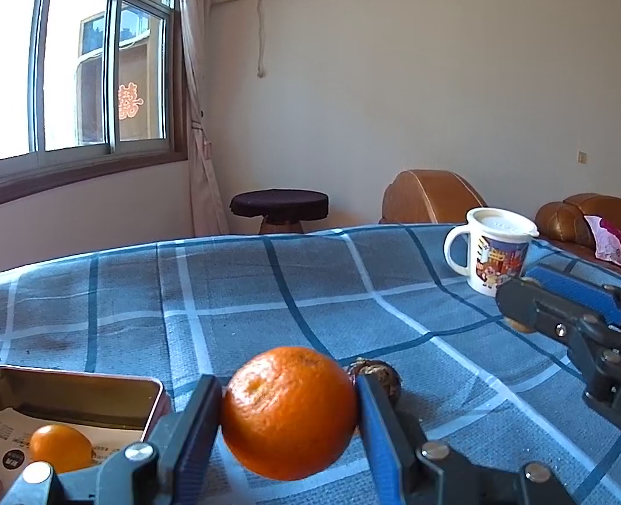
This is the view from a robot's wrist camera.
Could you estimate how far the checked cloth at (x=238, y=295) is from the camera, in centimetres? The camera is 37.1cm from the checked cloth at (x=238, y=295).
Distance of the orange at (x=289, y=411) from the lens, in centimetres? It's about 9.5cm away.
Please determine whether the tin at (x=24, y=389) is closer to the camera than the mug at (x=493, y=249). Yes
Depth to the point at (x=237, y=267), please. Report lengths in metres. Somewhere near 0.395m.
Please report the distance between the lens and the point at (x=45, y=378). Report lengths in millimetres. 180mm or so.
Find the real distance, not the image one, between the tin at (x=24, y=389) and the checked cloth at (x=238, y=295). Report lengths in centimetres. It comes to 23.5cm.
